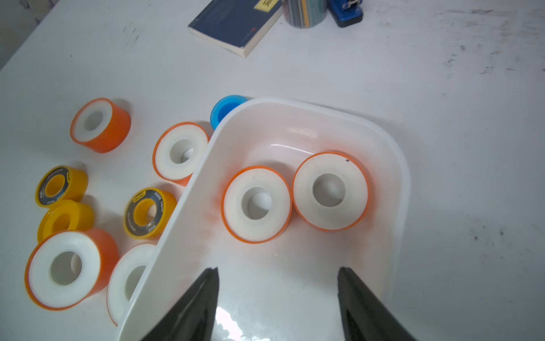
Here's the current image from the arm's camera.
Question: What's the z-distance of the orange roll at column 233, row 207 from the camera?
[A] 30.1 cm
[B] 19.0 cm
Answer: [B]

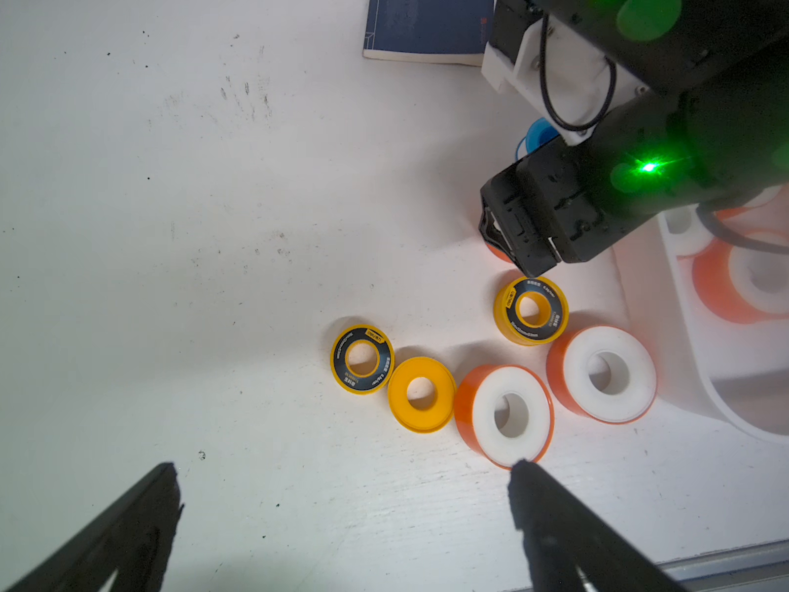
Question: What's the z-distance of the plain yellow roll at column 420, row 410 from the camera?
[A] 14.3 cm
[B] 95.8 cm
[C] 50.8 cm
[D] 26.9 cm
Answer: [D]

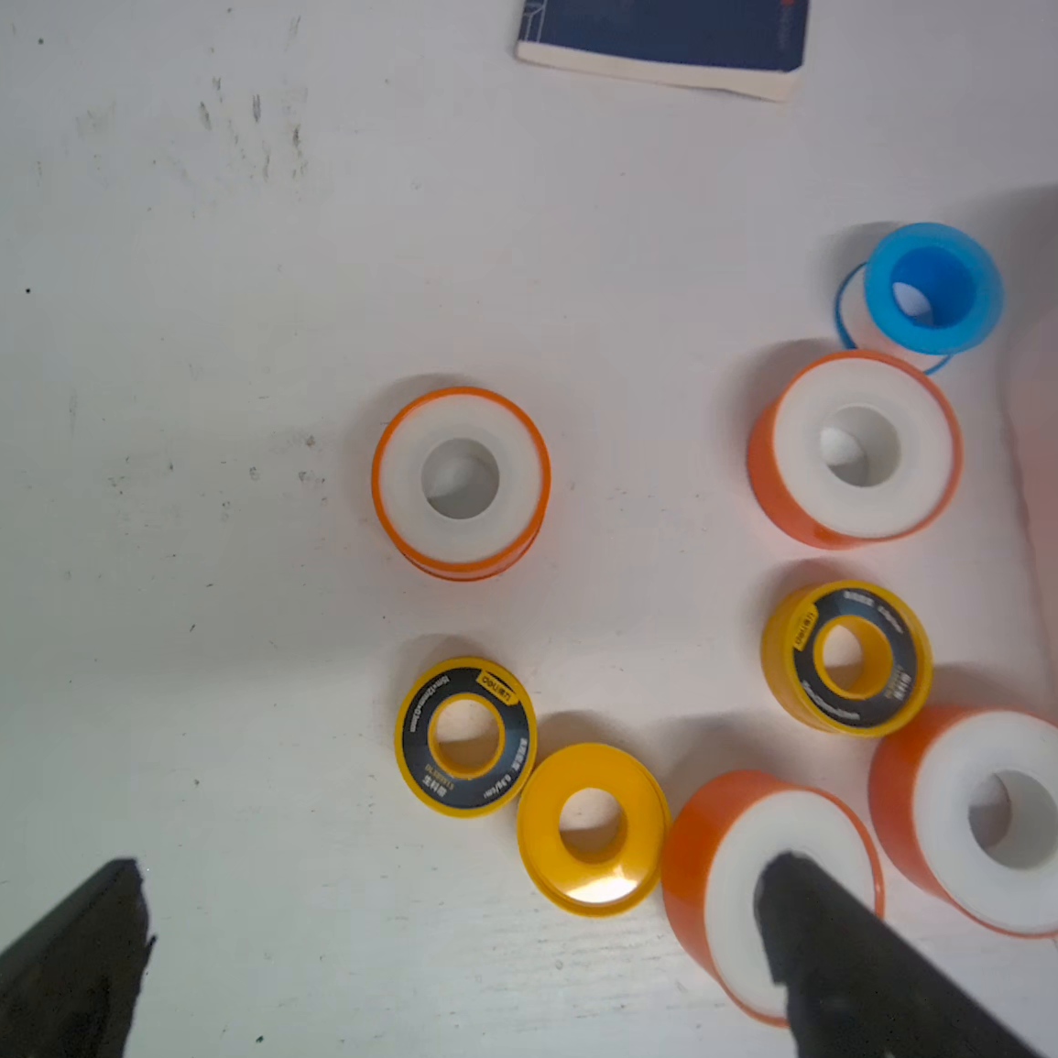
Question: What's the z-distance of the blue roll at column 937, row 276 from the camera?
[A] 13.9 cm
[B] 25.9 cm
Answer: [B]

